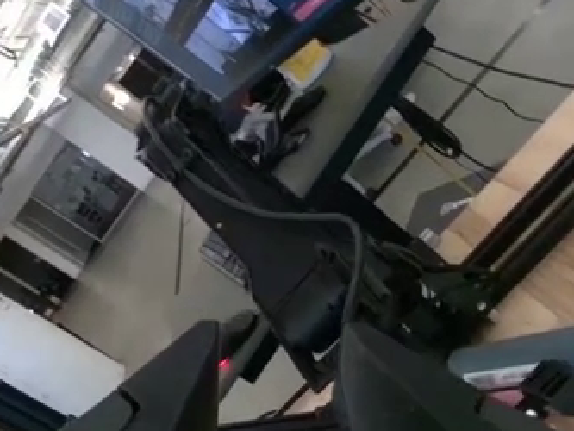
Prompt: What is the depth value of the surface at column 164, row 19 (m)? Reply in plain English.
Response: The distance between the lens and the surface at column 164, row 19 is 1.173 m.

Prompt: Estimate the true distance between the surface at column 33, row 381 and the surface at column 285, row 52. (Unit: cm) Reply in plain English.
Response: Going straight from the surface at column 33, row 381 to the surface at column 285, row 52 covers 365.4 cm.

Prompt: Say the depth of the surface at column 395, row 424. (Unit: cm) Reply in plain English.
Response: The surface at column 395, row 424 lies at roughly 8.0 cm from the camera.

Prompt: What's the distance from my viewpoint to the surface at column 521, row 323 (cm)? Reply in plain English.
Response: In camera coordinates, the surface at column 521, row 323 has a depth of 59.0 cm.

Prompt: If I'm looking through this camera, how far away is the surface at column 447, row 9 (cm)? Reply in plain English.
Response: Relative to the camera, the surface at column 447, row 9 sits at a depth of 392.4 cm.

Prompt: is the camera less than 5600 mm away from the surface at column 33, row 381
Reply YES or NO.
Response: YES

